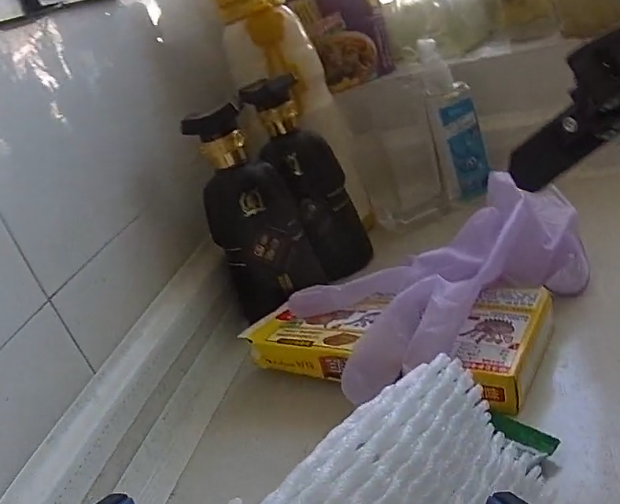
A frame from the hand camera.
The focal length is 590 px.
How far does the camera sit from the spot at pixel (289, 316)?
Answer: 33.1 cm
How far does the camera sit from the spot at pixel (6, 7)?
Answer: 25.9 cm
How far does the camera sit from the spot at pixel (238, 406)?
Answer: 31.9 cm
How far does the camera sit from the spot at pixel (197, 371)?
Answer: 34.1 cm
